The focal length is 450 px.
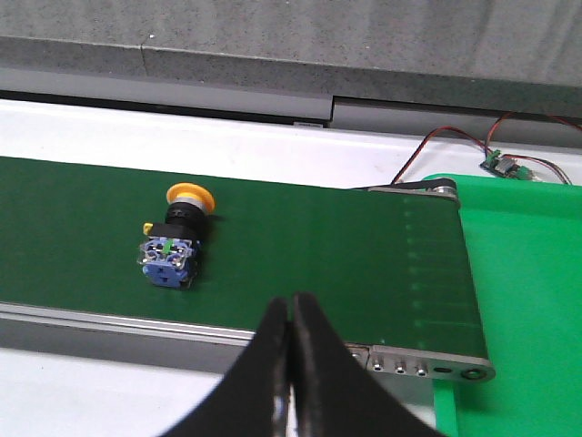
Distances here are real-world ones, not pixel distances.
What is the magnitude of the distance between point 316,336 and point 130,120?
1.795 feet

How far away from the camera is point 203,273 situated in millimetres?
335

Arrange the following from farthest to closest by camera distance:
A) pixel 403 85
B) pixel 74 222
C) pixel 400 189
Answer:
pixel 403 85, pixel 400 189, pixel 74 222

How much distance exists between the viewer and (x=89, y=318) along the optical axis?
1.024 feet

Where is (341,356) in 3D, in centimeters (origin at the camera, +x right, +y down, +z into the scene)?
(1.0, 2.7, 8.2)

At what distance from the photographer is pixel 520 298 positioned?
405 mm

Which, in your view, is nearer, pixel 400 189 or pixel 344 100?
pixel 400 189

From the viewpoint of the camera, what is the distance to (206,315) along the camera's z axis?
31.1 centimetres

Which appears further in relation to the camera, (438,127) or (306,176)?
(438,127)

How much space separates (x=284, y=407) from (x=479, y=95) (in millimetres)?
518

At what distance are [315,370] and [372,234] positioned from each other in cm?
29.6

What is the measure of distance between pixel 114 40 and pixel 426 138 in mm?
387

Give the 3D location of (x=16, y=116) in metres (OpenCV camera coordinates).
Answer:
(-0.344, -0.115, 0.573)

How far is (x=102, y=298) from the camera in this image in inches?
12.51

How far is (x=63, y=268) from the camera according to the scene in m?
0.33

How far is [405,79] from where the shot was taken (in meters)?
0.51

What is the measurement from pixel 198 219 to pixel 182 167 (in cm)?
18.8

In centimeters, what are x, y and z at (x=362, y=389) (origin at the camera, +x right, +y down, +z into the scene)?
(1.2, 2.9, 7.1)

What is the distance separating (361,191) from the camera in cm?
40.0

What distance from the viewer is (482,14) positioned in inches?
24.38

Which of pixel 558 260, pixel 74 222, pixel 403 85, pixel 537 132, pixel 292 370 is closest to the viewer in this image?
pixel 292 370

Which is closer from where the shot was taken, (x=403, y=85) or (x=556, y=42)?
(x=403, y=85)

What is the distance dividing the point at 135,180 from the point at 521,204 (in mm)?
388
